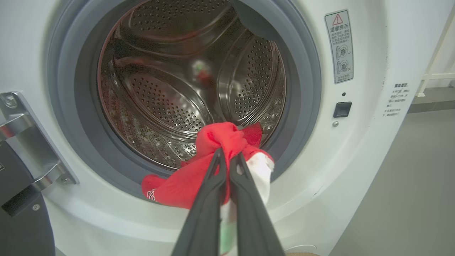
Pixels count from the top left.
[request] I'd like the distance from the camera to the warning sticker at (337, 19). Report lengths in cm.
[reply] Maybe 18.3 centimetres.
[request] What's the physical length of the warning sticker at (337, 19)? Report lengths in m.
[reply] I'd say 0.082 metres.
